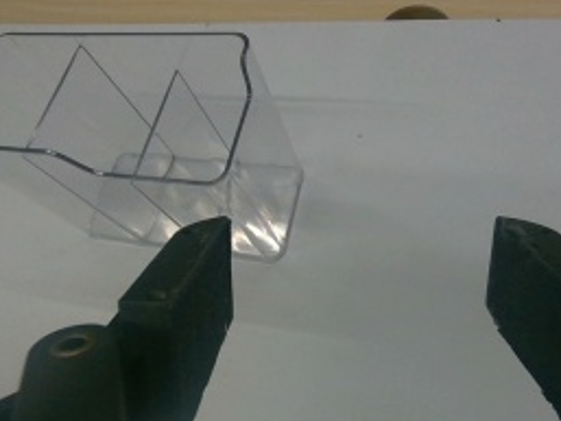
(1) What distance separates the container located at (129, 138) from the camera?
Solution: Around 284mm.
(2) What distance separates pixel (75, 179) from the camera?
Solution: Around 210mm.
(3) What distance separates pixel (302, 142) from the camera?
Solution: Around 284mm.
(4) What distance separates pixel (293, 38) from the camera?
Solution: Around 323mm.
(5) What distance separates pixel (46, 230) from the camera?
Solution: Around 310mm.
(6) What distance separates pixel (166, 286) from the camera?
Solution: Around 73mm.
